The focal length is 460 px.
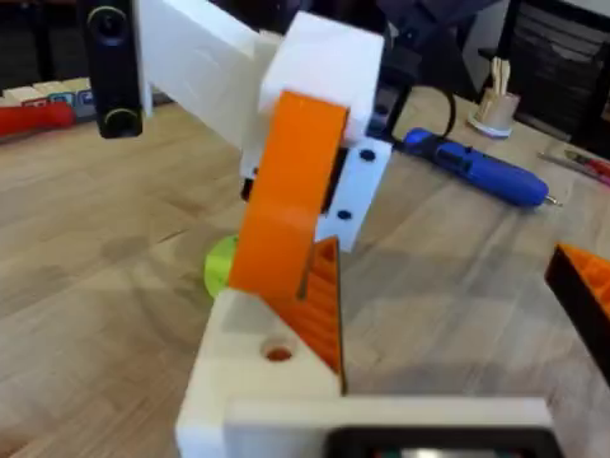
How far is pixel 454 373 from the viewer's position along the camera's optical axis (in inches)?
13.92

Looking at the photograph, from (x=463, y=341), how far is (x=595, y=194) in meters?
0.460

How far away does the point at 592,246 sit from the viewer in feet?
1.820

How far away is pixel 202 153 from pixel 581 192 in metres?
0.552

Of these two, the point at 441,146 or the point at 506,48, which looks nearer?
the point at 441,146

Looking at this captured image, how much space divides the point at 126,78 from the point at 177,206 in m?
0.189

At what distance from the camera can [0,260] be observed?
364mm

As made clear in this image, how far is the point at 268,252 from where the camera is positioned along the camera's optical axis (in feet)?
0.392

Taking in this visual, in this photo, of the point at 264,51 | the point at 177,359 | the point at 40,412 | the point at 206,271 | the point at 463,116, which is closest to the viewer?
the point at 264,51

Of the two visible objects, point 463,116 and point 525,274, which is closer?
point 525,274

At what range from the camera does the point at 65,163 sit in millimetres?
481

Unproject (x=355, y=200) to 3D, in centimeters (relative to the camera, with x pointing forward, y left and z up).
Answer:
(22.5, -2.5, 1.4)

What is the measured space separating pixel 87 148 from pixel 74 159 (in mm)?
27

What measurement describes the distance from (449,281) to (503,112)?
0.450m

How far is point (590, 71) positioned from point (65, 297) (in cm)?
171.5

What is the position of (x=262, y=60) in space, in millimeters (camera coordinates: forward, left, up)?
(214, 19, 77)

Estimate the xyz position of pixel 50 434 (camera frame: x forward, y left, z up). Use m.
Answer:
(0.268, 0.142, -0.115)

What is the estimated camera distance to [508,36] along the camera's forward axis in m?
1.604

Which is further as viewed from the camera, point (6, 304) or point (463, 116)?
point (463, 116)

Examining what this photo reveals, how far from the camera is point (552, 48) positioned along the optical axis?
5.078ft

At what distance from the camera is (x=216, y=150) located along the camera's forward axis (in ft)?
1.841

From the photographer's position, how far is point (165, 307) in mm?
355

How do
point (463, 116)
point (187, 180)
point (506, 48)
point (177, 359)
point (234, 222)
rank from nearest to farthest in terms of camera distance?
point (177, 359) → point (234, 222) → point (187, 180) → point (463, 116) → point (506, 48)
